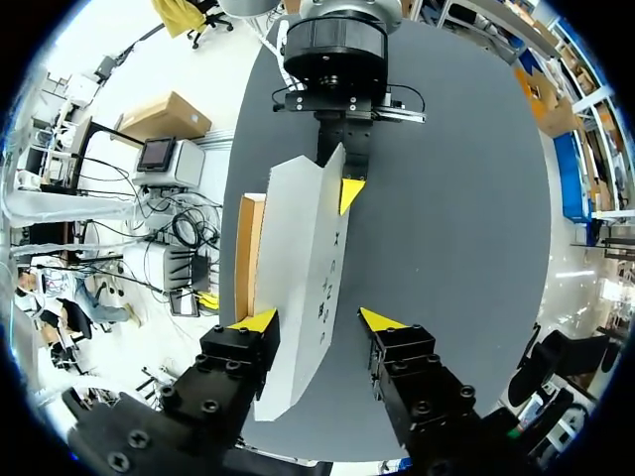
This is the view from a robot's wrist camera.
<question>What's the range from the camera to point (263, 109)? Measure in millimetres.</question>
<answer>302</answer>
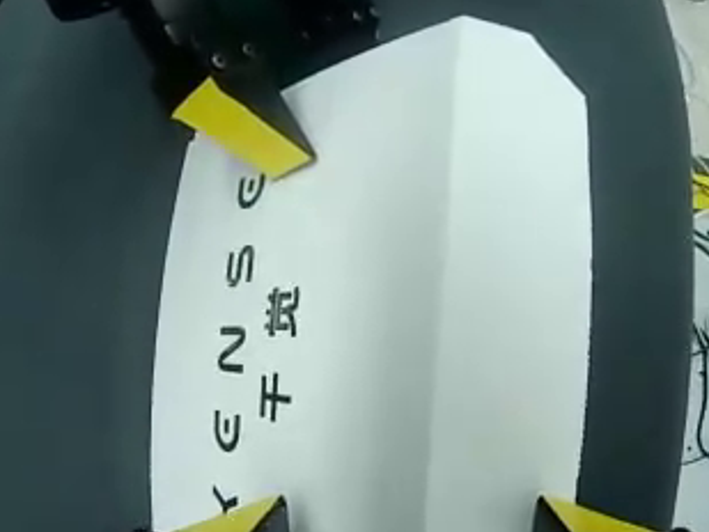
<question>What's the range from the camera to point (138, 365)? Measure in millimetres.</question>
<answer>245</answer>
